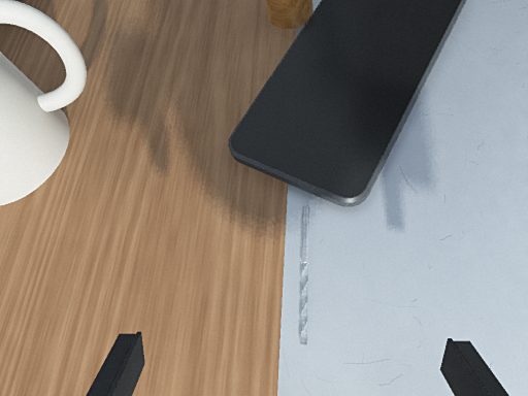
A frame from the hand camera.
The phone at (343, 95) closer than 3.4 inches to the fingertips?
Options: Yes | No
No
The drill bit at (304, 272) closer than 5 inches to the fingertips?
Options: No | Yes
Yes
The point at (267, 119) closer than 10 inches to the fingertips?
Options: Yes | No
Yes
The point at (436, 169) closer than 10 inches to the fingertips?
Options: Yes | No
Yes
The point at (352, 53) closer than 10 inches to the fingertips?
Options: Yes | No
Yes
